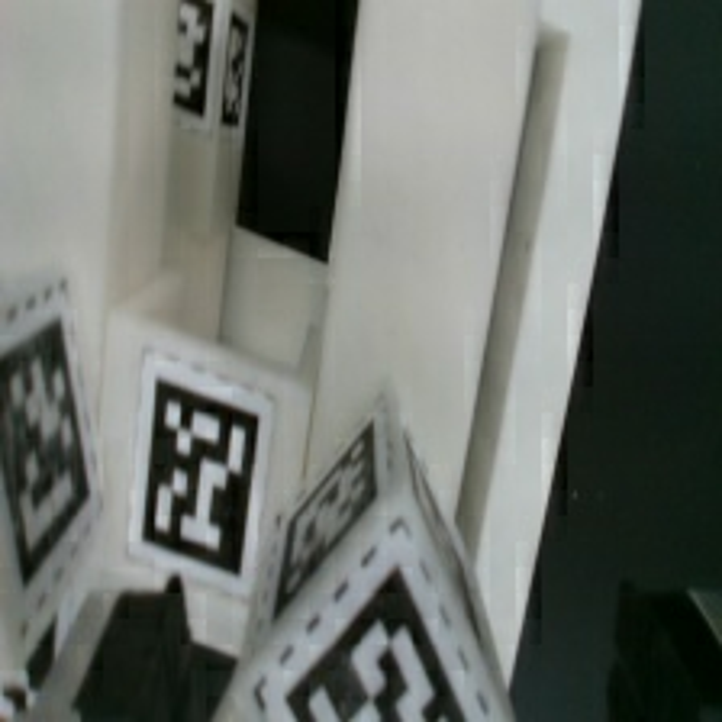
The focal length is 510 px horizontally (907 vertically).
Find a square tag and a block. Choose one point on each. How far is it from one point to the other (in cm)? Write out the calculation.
Square tag: at (204, 439), depth: about 10.4 cm
Block: at (49, 465), depth: about 8.7 cm
Difference in the image plane: about 2.1 cm
Depth difference = 10.4 - 8.7 = 1.7 cm
Total distance = sqrt(difference in the image plane^2 + depth difference^2) = sqrt(2.1^2 + 1.7^2) = 2.7 cm
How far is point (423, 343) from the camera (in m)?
0.100
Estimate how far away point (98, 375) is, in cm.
10.0
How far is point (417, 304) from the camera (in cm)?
9.9
